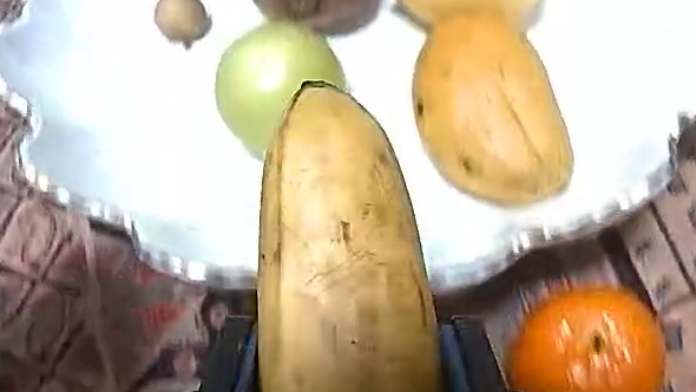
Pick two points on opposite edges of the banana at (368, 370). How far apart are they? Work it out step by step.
Real span ≈ 2.8 cm
Endpoints: (258, 375), (443, 367)
Span in the image = sqrt((443 - 258)^2 + (375 - 367)^2) = 185 px
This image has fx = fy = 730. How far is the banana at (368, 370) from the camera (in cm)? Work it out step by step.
Distance = focal length * real span / span in the image = 730 * 2.8 / 185 = 11.0 cm
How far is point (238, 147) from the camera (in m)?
0.281
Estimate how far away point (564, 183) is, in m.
0.230
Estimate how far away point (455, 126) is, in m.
0.235
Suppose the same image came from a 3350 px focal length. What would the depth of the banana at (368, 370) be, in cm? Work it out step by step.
Distance = focal length * real span / span in the image = 3350 * 2.8 / 185 = 50.7 cm
